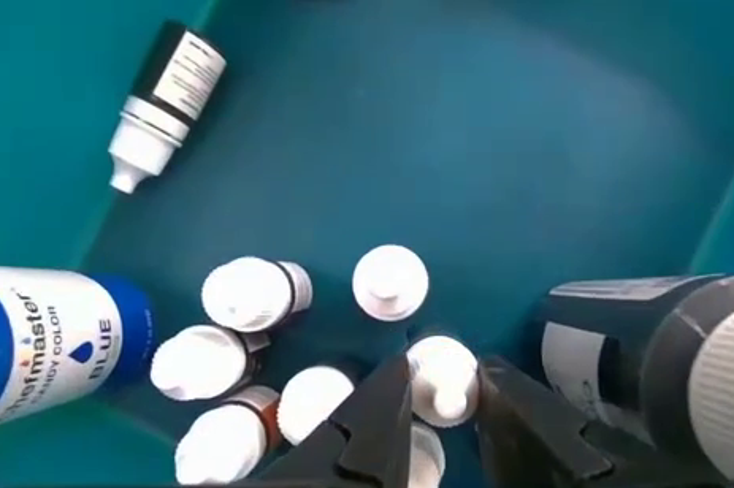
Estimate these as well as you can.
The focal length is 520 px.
Q1. The white cap @ [392, 276] — how wide is it in reality in centimeters? No need to be exact. Leave out the unit.
A1. 2

Q2. Need to know the nearer one: the bin @ [568, 140] or the small white-capped bottle @ [257, 290].
A2. small white-capped bottle

Q3. Estimate depth: the white cap @ [392, 276]. (Unit: centimeters) No need to be exact. Leave out the unit.
A3. 12

Q4. What is the direct line distance between the small white-capped bottle @ [257, 290] and the bin @ [568, 140] in centimeters? No need to be exact. Leave out the unit.
A4. 10

